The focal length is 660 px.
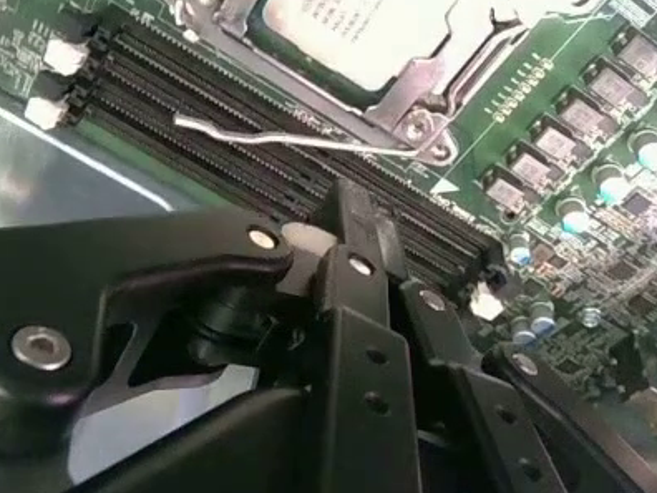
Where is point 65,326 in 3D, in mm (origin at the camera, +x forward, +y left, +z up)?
(73, 30, -9)

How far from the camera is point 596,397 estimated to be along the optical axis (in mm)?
256

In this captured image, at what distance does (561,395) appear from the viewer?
0.113 meters

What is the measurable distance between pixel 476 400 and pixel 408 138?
114 millimetres

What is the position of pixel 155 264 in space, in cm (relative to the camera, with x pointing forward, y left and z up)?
(9.1, 2.4, -0.3)

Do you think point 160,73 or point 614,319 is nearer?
point 160,73

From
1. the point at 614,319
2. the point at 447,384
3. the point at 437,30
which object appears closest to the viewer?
the point at 447,384

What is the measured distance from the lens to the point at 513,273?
216 millimetres

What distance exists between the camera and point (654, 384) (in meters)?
0.221

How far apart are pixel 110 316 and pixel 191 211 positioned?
2.8 cm

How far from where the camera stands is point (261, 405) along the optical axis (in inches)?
3.28

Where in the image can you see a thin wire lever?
[279,136]

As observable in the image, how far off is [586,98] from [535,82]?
15 mm

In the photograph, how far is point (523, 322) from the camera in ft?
0.777

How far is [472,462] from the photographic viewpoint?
87 millimetres

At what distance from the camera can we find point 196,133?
0.207m

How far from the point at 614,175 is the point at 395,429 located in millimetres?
143

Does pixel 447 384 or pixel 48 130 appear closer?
pixel 447 384
